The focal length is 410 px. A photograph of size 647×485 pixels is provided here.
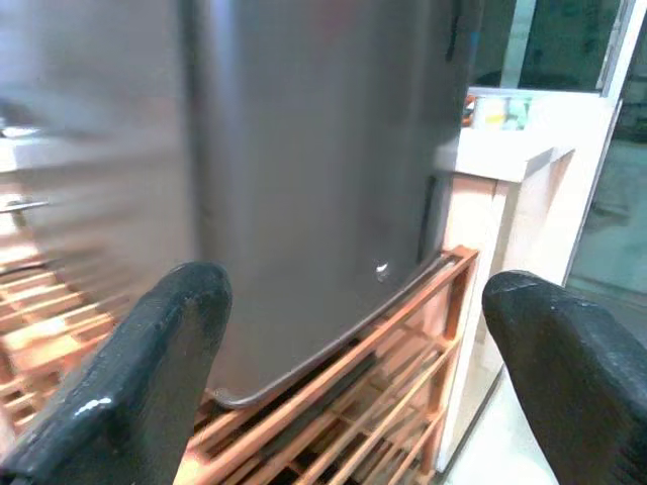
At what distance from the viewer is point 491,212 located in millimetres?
669

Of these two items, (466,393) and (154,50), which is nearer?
(154,50)

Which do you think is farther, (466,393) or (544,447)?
(466,393)

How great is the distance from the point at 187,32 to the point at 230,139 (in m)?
0.065

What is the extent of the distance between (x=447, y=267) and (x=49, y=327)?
0.532 metres

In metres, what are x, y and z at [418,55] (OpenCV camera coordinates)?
(0.091, -0.189, 0.410)

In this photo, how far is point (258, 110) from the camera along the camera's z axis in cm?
27.1

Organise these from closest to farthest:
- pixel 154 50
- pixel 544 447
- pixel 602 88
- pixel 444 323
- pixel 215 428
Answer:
1. pixel 544 447
2. pixel 154 50
3. pixel 215 428
4. pixel 444 323
5. pixel 602 88

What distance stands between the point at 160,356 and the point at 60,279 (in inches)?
23.56

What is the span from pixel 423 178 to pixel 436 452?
0.655 meters

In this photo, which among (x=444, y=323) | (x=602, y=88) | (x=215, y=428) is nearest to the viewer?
(x=215, y=428)

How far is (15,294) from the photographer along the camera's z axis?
52.4 centimetres

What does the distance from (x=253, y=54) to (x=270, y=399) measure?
0.915ft

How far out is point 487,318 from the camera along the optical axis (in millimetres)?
101

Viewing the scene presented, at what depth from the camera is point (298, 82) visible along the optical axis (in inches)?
11.45

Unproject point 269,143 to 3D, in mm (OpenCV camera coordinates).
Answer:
(-40, -69, 286)

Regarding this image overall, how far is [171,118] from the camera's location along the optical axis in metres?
0.250

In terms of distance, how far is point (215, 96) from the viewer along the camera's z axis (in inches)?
9.72

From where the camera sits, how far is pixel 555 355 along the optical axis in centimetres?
7.3

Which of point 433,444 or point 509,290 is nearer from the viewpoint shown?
point 509,290

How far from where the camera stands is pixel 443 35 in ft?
1.449

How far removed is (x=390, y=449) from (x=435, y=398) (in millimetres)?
147

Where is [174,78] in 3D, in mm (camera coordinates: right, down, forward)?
(-90, -97, 238)
